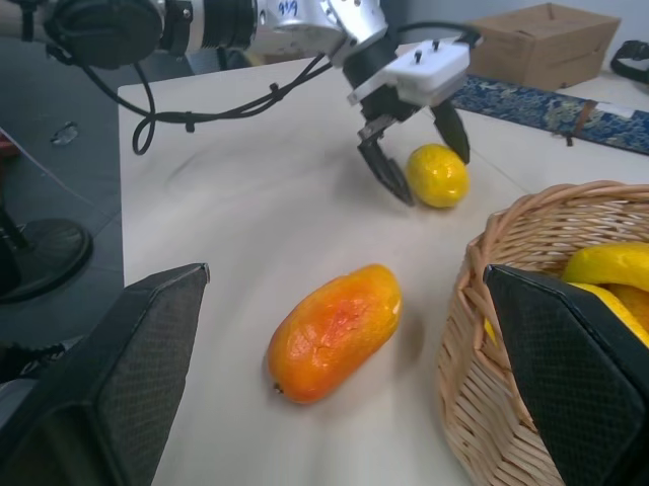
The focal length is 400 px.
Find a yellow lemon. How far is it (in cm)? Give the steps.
Position in the image: (614, 262)
Endpoints: (605, 283), (610, 243)
Span in the image = sqrt((610 - 605)^2 + (283 - 243)^2) = 40 px
Actual span ≈ 2.6 cm
Distance = focal length * actual span / span in the image = 400 * 2.6 / 40 = 26.0 cm
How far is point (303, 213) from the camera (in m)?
0.389
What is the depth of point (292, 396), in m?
0.233
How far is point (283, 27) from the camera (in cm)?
30.9
